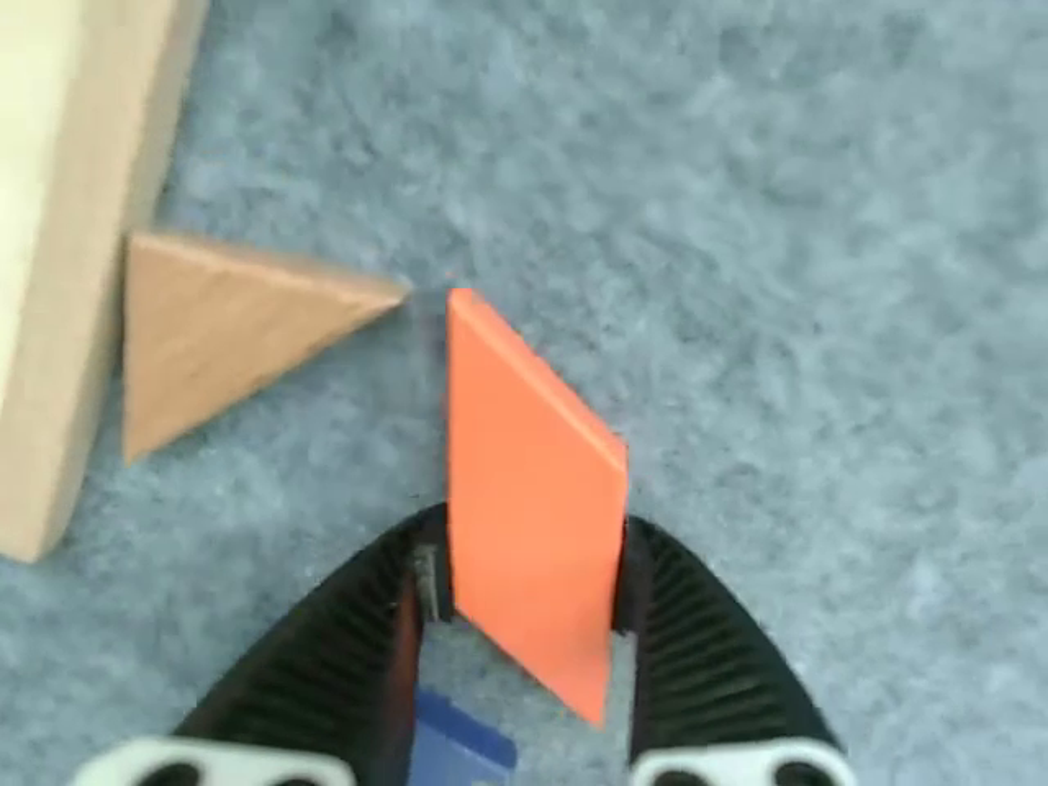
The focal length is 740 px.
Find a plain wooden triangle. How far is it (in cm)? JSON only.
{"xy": [213, 328], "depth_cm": 10.0}
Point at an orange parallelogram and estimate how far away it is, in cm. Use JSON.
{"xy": [528, 490], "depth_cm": 10.4}
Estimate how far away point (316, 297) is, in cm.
9.9
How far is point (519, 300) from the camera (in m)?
0.108
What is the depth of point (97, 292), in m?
0.103
